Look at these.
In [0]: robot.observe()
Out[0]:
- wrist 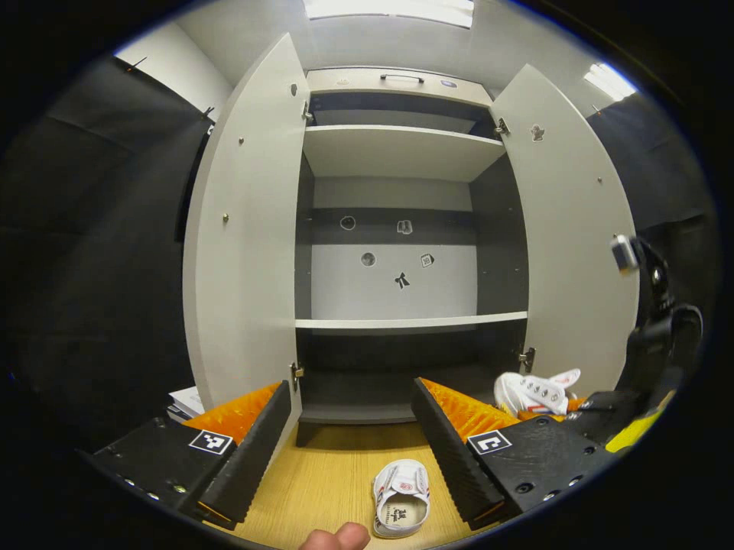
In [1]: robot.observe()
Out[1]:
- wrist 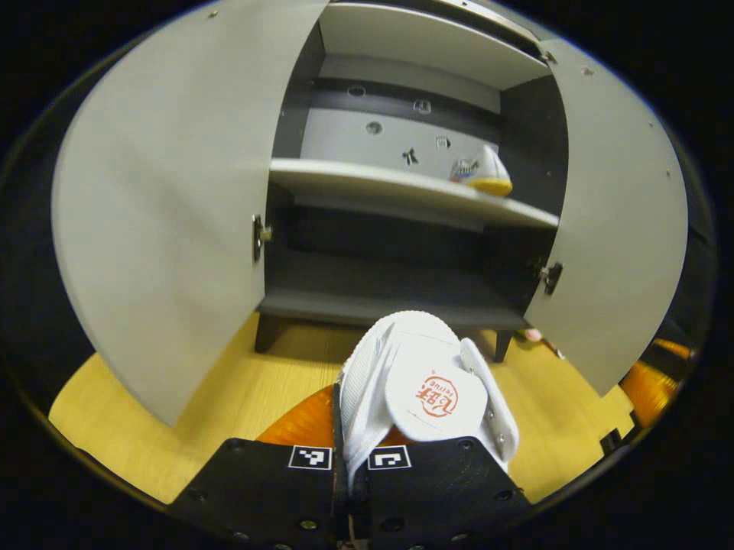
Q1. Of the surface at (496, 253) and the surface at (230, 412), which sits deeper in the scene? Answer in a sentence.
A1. Of the two, the surface at (496, 253) and the surface at (230, 412), the farther is the surface at (496, 253).

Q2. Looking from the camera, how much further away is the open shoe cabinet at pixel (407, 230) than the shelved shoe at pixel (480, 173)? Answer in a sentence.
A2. With the shelved shoe at pixel (480, 173) set to zero depth, the open shoe cabinet at pixel (407, 230) sits at 0.284 meters.

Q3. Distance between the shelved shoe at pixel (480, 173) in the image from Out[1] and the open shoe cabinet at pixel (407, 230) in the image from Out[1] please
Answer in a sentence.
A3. Measured point to point, the shelved shoe at pixel (480, 173) in the image from Out[1] and the open shoe cabinet at pixel (407, 230) in the image from Out[1] are 0.293 meters apart.

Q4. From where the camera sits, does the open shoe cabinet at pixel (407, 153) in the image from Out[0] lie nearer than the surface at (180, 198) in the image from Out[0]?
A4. yep

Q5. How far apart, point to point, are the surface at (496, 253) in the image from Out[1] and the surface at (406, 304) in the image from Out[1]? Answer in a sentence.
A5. In the real scene, the surface at (496, 253) in the image from Out[1] and the surface at (406, 304) in the image from Out[1] are separated by 0.292 meters, point to point.

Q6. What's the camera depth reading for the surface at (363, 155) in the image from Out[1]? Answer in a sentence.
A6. The depth of the surface at (363, 155) in the image from Out[1] is 0.483 meters.

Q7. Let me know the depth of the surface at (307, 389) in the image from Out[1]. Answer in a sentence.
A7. Along the camera's viewing axis, the surface at (307, 389) in the image from Out[1] is 0.327 meters out.

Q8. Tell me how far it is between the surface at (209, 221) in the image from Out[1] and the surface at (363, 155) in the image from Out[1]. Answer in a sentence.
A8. The surface at (209, 221) in the image from Out[1] and the surface at (363, 155) in the image from Out[1] sit about 0.418 meters from each other.

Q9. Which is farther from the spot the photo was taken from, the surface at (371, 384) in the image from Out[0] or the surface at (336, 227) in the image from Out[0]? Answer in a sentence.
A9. Between the surface at (336, 227) in the image from Out[0] and the surface at (371, 384) in the image from Out[0], the one that lies farther from the camera is the surface at (336, 227) in the image from Out[0].

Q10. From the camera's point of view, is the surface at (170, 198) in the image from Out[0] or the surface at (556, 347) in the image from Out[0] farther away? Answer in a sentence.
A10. Of the surface at (556, 347) in the image from Out[0] and the surface at (170, 198) in the image from Out[0], the more distant from the viewpoint is the surface at (170, 198) in the image from Out[0].

